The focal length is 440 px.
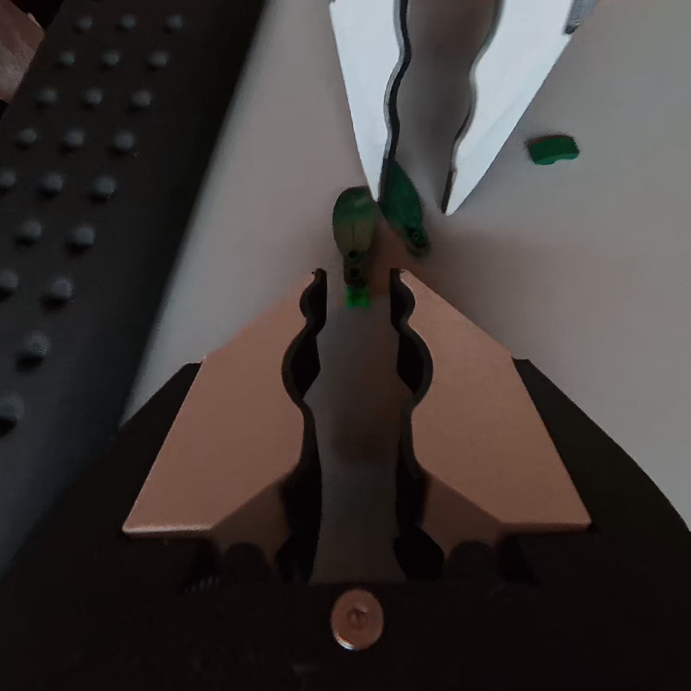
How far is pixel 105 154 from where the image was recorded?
6.87 inches

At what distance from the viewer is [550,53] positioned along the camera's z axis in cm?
11.9

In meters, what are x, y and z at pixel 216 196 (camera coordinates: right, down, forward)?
(-0.055, -0.066, 0.187)

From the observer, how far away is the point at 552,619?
2.04 inches

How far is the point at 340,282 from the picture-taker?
0.167m

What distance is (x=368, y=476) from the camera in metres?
0.148

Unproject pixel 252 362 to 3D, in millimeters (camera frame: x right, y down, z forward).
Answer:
(-20, 3, 97)

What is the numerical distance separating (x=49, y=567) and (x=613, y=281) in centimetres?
16.7

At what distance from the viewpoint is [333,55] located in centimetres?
19.5

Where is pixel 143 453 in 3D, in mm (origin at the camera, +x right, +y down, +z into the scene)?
(-34, 17, 78)

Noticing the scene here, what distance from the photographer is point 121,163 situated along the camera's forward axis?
0.172m

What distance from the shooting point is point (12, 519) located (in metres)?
0.144

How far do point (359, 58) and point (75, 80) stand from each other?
0.138 metres

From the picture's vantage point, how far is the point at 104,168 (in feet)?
0.567
